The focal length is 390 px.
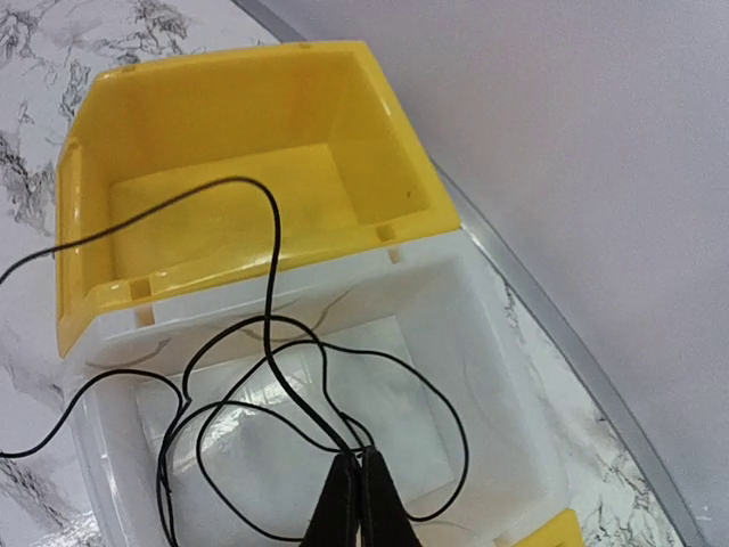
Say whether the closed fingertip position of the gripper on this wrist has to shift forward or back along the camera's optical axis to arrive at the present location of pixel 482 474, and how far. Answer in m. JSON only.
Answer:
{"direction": "forward", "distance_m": 0.045}

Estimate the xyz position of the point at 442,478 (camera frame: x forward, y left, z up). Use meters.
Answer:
(0.183, -0.046, -0.108)

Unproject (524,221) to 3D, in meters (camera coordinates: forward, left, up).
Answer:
(0.244, -0.113, 0.033)

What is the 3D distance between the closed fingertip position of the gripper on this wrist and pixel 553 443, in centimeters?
8.1

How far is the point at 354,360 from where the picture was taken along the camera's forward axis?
0.654 ft

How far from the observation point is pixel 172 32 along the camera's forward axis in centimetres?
27.2

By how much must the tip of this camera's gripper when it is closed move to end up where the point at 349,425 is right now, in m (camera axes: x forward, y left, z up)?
(0.092, 0.004, -0.025)

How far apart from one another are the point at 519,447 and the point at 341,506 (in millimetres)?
85

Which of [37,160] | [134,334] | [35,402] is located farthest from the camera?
[37,160]

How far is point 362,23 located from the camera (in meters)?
0.25

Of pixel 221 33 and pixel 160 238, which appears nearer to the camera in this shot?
pixel 160 238

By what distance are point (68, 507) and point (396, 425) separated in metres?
0.18

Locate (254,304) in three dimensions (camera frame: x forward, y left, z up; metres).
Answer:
(0.124, 0.032, -0.011)

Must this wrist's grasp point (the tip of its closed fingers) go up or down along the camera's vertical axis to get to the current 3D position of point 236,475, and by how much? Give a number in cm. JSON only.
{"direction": "down", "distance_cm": 4.6}

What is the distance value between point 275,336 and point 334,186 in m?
0.10

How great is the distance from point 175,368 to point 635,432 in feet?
1.00

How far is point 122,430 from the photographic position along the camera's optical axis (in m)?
0.14

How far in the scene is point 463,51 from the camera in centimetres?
20.7

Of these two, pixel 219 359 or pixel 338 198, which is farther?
pixel 338 198

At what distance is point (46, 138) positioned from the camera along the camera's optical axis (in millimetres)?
209

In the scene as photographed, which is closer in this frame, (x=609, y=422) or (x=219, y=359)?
(x=219, y=359)

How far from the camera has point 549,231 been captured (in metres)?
0.23

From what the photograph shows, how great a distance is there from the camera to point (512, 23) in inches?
6.78

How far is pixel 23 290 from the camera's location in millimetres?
171

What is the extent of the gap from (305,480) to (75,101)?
0.30 metres

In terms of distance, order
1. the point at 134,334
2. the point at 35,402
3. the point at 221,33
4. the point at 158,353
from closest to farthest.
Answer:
the point at 134,334 → the point at 158,353 → the point at 35,402 → the point at 221,33

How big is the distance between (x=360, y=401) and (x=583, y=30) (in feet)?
0.72
